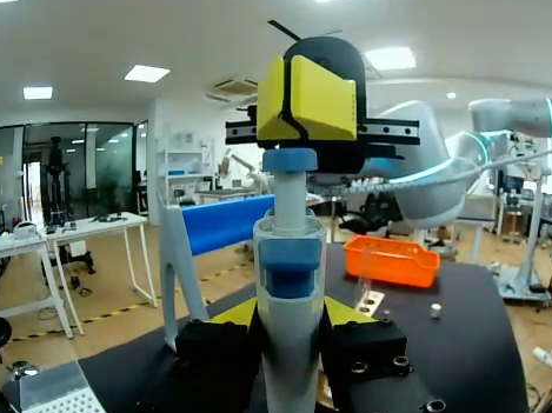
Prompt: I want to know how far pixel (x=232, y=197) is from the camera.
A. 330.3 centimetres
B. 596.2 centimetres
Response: A

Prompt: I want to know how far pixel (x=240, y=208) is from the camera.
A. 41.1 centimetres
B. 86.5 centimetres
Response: A

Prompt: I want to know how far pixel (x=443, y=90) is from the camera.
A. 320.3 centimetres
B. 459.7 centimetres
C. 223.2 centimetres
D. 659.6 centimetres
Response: A

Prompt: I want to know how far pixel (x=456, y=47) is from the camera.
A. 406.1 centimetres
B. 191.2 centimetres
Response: B

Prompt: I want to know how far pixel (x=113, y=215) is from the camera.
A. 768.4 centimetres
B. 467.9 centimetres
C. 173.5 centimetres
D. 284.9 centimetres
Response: C

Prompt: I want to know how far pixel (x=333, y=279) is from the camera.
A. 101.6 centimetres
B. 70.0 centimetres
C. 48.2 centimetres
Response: B

